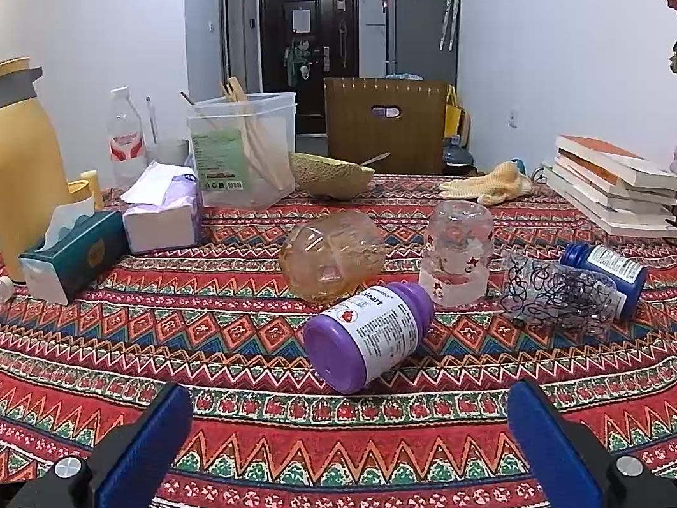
To make the yellow jug at x=23, y=183's bounding box enclose the blue bottle at x=625, y=272 as well, do you extend it on the left or right side?

Right.

Where would you grab the yellow jug at x=23, y=183, its left or right side, to pull it out toward the nearest side edge of the image?

Left.

If this photo were mirrored horizontally, which would appear on the right, the purple bottle at x=363, y=336 or the blue bottle at x=625, y=272?

The purple bottle.

